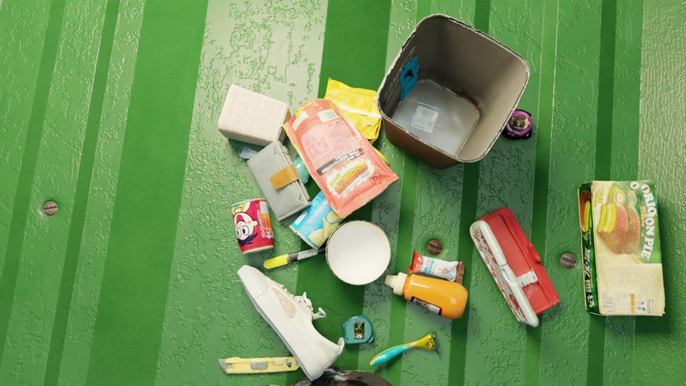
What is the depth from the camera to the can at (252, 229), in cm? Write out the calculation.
Edge pixels: (247, 199), (257, 252)
True span across the view ≈ 9.9 cm
Span in the image = √((257 − 247)² + (252 − 199)²) = 54 px
Focal length ≈ 490 px
Distance from the camera = focal length × true span ÷ span in the image = 490 × 9.9 ÷ 54 = 89.8 cm
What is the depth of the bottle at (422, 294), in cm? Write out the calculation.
Edge pixels: (386, 275), (465, 308)
True span across the view ≈ 15.5 cm
Span in the image = √((465 − 386)² + (308 − 275)²) = 86 px
Distance from the camera = focal length × true span ÷ span in the image = 490 × 15.5 ÷ 86 = 88.3 cm
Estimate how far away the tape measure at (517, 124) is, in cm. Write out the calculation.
Edge pixels: (518, 108), (518, 139)
True span across the view ≈ 5.8 cm
Span in the image = 139 − 108 = 31 px
Distance from the camera = focal length × true span ÷ span in the image = 490 × 5.8 ÷ 31 = 91.7 cm
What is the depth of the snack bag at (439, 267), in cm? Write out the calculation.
Edge pixels: (411, 261), (463, 272)
True span across the view ≈ 9.9 cm
Span in the image = √((463 − 411)² + (272 − 261)²) = 53 px
Distance from the camera = focal length × true span ÷ span in the image = 490 × 9.9 ÷ 53 = 91.5 cm
